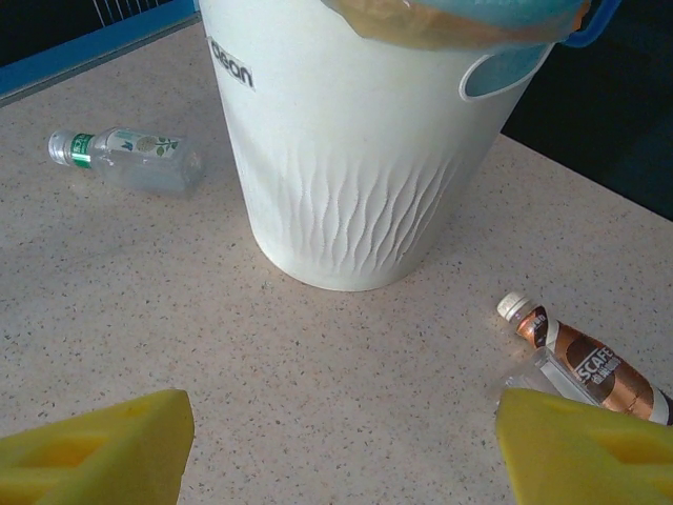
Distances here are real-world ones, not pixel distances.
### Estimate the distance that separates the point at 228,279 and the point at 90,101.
0.361 m.

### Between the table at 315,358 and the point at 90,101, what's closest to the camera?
The table at 315,358.

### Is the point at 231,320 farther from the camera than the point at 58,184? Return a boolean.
False

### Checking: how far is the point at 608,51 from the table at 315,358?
0.481 m.

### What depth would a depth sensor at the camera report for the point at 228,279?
0.431 m.

